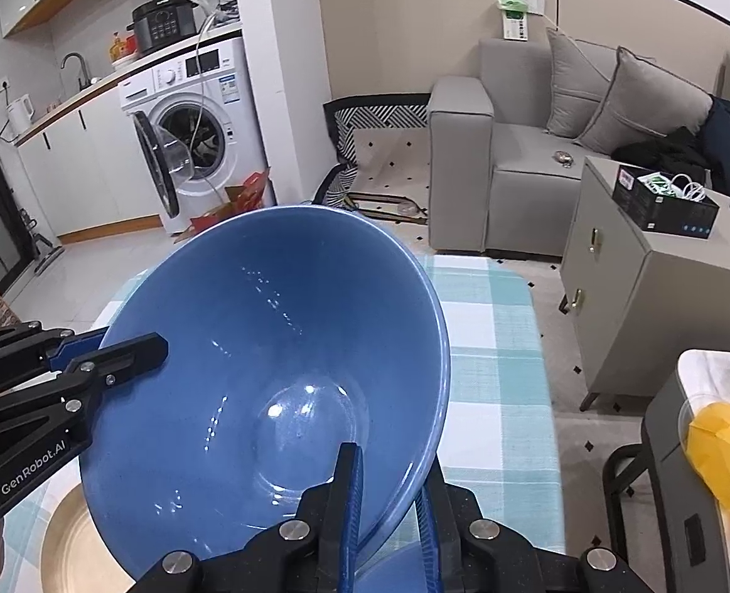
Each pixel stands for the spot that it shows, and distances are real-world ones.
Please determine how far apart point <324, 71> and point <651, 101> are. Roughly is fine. About 136 centimetres, straight-line.
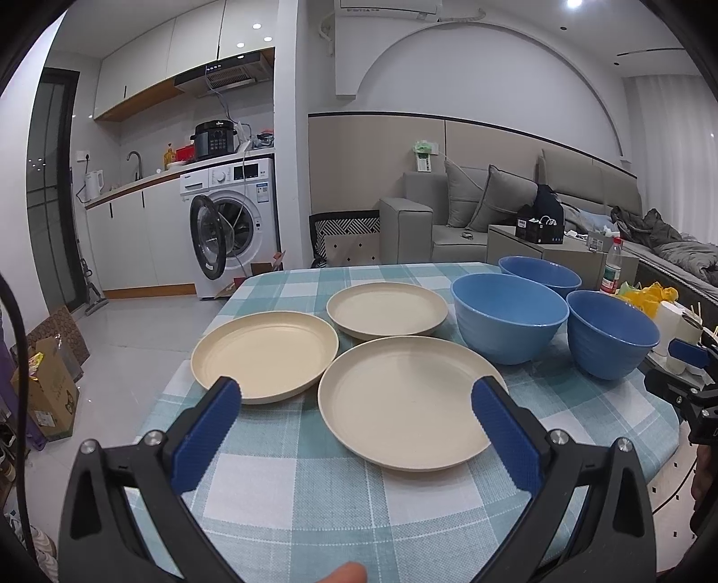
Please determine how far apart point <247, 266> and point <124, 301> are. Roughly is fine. About 128 centimetres, straight-line.
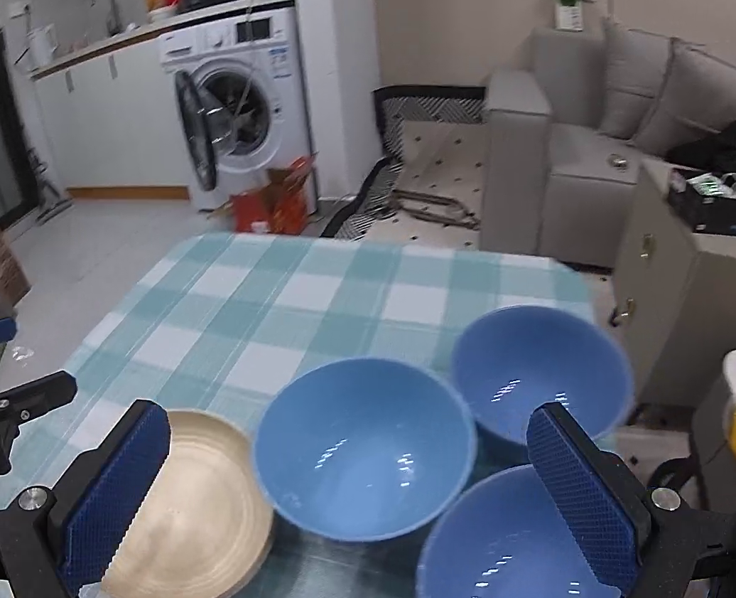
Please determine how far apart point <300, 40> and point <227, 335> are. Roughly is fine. About 125 centimetres, straight-line.
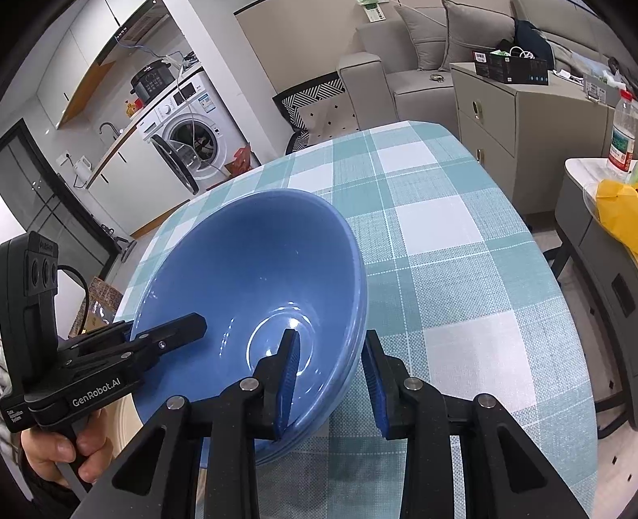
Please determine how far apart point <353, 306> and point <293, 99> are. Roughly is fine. About 187 centimetres, straight-line.
